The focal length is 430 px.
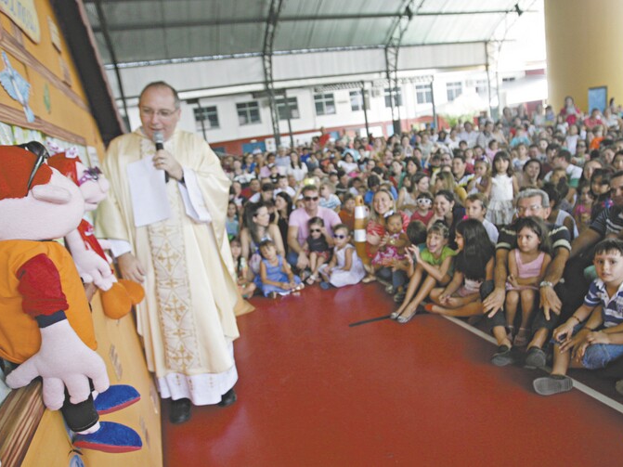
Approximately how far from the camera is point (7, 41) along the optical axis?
1.62 meters

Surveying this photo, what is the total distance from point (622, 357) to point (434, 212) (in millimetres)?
2205

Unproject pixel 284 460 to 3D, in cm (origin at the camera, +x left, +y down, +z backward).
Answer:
(14, 118, -221)

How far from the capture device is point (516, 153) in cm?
727

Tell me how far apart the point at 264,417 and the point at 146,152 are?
1705 millimetres

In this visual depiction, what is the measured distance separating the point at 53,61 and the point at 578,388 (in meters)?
3.54

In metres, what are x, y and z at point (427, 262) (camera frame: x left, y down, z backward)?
(-1.07, 0.27, -3.90)

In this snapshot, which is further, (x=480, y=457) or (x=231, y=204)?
(x=231, y=204)

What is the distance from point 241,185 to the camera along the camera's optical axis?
25.1 ft

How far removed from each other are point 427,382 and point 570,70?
505 inches

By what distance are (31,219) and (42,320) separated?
0.23m

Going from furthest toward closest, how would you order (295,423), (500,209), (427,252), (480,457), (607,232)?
(500,209), (427,252), (607,232), (295,423), (480,457)

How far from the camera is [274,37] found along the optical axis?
14.1 meters

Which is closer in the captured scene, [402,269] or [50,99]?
[50,99]

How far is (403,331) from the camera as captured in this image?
3.46m

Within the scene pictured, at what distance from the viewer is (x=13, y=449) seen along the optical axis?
797 mm

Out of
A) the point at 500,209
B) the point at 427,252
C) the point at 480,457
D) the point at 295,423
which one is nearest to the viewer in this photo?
the point at 480,457

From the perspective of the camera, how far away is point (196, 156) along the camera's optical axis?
98.6 inches

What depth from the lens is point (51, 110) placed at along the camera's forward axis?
2085mm

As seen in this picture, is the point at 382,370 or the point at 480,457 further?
the point at 382,370

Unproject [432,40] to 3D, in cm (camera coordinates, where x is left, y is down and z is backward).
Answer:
(-473, -756, -1660)

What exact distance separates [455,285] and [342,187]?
4168 millimetres

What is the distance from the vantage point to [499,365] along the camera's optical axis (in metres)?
2.74
